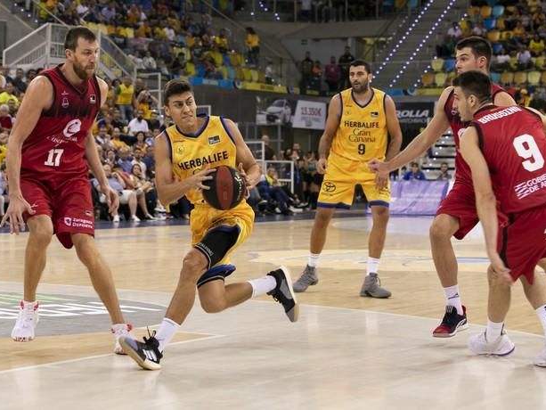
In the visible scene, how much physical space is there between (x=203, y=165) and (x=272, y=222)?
45.6ft

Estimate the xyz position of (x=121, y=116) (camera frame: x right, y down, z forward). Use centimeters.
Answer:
(-351, -205, 2306)

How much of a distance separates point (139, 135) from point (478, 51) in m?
15.4

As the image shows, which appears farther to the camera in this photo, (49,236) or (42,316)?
(42,316)

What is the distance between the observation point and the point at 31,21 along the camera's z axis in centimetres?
2491

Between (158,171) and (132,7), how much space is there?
77.2 feet

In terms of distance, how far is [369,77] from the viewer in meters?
9.07

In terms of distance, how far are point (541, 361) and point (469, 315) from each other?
79.8 inches

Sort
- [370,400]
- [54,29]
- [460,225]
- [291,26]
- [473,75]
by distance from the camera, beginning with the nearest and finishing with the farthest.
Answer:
[370,400] → [473,75] → [460,225] → [54,29] → [291,26]

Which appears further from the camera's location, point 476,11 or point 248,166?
point 476,11

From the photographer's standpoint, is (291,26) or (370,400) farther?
(291,26)

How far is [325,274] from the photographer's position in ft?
33.8

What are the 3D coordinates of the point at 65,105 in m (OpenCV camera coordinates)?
(-1.26, -0.60, 6.03)

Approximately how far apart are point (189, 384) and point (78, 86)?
2104mm

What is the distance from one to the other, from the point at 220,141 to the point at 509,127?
5.76 feet

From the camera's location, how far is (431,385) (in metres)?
5.00

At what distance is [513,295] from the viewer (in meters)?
8.57

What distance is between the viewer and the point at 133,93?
2377 centimetres

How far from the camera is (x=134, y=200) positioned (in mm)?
19142

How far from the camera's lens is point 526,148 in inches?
207

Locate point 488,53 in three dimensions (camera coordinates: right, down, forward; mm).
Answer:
(1400, -986, 6460)

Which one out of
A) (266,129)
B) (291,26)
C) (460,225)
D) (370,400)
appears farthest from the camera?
(291,26)

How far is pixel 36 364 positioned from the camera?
214 inches
